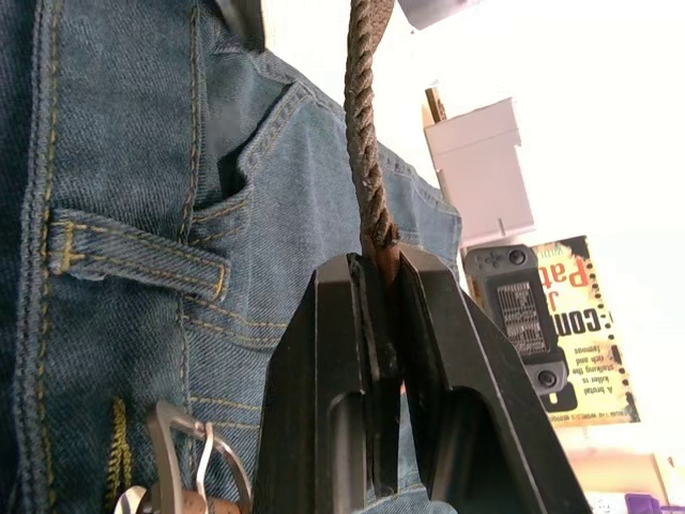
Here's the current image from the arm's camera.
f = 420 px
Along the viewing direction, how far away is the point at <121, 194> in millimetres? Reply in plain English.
Roughly 112 mm.

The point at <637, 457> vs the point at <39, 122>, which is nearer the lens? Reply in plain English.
The point at <39, 122> is closest.

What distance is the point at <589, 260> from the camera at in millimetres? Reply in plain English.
The depth is 616 mm.

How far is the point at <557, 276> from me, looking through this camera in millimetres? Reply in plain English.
It's about 626 mm away.

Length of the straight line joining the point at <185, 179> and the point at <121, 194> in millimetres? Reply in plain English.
I'd say 23 mm.

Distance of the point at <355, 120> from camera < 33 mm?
No

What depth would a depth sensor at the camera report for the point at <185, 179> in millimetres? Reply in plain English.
It's roughly 131 mm from the lens.

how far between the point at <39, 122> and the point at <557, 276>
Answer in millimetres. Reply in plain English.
Roughly 667 mm.

